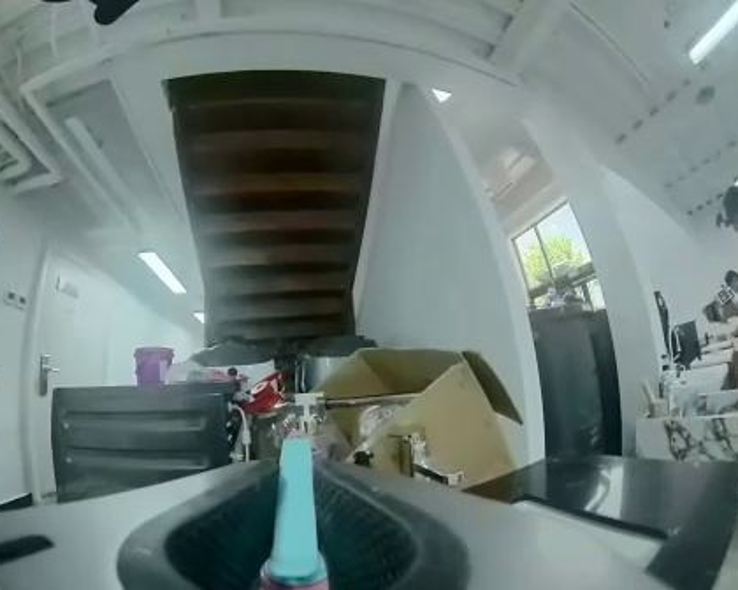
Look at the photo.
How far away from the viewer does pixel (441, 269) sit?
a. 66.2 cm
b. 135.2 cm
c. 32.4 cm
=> b.
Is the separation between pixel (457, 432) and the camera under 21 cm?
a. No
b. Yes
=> a.
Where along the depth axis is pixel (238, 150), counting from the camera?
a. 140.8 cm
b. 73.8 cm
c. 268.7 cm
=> a.
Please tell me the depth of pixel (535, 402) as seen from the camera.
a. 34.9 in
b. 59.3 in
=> a.
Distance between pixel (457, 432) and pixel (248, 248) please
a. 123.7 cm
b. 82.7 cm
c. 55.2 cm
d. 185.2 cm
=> d.
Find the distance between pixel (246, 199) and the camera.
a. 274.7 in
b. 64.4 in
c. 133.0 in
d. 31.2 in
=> b.
